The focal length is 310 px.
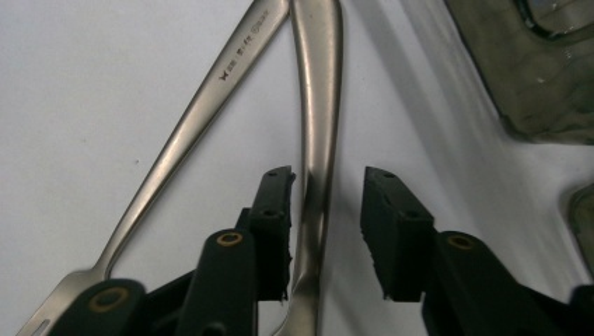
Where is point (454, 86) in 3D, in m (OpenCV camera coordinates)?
(0.059, -0.030, 0.113)

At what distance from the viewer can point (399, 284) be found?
0.240ft

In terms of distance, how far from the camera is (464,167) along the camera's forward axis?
11.6 centimetres

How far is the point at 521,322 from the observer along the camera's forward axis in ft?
0.153

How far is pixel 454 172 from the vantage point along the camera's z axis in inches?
4.58

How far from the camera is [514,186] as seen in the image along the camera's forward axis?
0.117 meters

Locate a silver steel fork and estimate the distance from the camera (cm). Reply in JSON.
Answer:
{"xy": [196, 119], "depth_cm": 11.5}

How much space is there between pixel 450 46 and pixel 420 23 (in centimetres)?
1.4

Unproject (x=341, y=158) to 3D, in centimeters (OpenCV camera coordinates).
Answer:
(1.7, -0.3, 11.7)

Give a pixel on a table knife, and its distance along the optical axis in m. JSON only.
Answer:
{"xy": [317, 105], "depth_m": 0.114}

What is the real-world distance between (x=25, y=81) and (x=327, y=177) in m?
0.121

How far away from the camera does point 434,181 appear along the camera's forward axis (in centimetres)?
11.7

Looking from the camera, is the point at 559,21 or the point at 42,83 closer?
the point at 559,21

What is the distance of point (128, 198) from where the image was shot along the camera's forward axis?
12.0cm

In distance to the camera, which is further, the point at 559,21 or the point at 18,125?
the point at 18,125

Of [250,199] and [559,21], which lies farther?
[250,199]

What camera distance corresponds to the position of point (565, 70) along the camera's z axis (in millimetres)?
79

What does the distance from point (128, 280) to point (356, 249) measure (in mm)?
84

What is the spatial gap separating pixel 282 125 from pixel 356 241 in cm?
5.4
